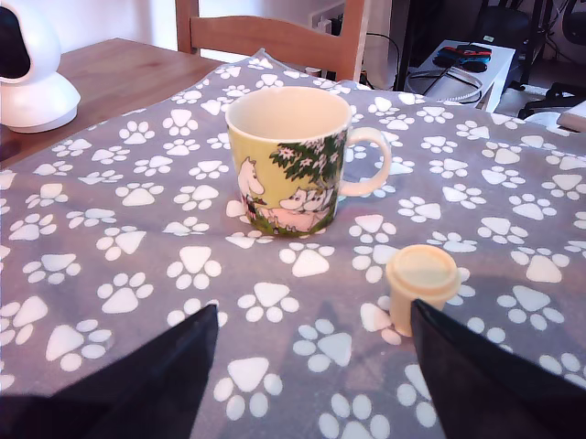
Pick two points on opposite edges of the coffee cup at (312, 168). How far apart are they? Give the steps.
Real size ≈ 10.3 cm
Endpoints: (295, 86), (324, 226)
Size in pixels = √((324 − 295)² + (226 − 86)²) = 143 px
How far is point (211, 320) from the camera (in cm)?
12.6
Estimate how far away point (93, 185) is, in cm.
33.8
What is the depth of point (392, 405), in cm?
19.7
